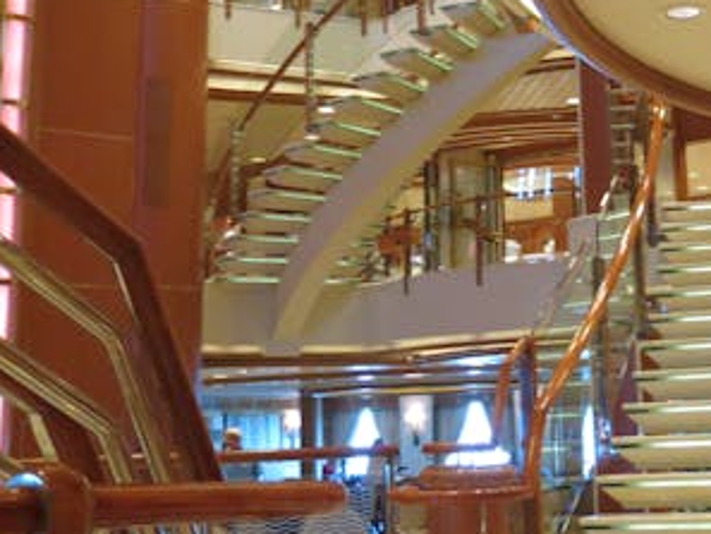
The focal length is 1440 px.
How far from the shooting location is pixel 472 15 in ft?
42.7

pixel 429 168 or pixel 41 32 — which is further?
pixel 429 168

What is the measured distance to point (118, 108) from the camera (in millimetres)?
8629

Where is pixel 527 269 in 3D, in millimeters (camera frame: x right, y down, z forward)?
(1578, 26, 13145)

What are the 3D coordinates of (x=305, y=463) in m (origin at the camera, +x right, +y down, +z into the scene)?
(-0.28, 1.14, 8.66)

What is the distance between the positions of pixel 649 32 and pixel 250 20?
11049 millimetres

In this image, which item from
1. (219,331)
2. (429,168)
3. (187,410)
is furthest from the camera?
(429,168)

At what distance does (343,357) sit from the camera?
1458 cm

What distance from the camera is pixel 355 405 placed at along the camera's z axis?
66.2 feet

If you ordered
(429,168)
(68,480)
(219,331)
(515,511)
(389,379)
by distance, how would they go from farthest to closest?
(429,168) → (389,379) → (219,331) → (515,511) → (68,480)

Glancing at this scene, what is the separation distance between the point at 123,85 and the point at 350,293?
575cm

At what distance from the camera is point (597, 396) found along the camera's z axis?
7610 millimetres

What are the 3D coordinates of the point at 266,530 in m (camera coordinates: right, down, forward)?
(-0.42, 1.29, 7.34)

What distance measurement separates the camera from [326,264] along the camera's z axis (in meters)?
13.5

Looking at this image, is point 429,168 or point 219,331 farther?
point 429,168

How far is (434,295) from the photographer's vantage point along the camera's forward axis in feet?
44.8

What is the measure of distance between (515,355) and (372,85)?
258 inches

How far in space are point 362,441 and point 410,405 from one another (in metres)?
0.88

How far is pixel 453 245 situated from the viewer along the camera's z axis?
14.9 metres

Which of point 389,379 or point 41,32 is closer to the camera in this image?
point 41,32

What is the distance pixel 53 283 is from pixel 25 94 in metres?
5.66

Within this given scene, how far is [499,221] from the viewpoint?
17.4 meters

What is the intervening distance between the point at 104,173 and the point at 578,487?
11.0 feet
